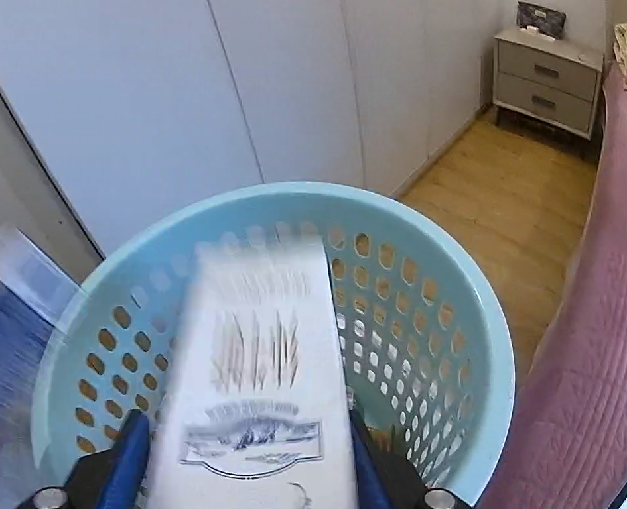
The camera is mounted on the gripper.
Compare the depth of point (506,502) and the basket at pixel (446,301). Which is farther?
point (506,502)

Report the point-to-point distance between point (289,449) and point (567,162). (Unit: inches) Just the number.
72.8

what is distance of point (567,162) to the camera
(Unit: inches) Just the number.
58.9

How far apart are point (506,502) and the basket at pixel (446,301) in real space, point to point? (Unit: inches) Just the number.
8.3

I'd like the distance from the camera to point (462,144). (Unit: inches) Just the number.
64.3

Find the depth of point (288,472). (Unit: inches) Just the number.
3.8

